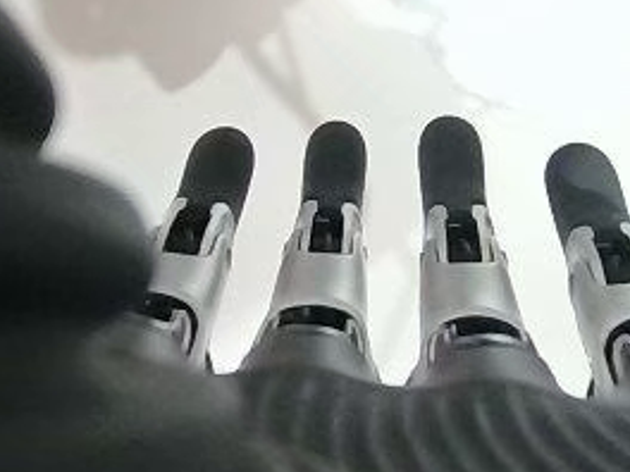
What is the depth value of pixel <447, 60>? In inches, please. About 23.5 in.
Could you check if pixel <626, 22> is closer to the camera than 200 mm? No
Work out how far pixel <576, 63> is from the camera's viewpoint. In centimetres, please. That's 58.2 cm.
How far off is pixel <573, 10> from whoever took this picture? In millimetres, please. I'd estimate 560 mm.
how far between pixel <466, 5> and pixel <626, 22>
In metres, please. I get 0.130 m.
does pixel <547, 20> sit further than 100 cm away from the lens No
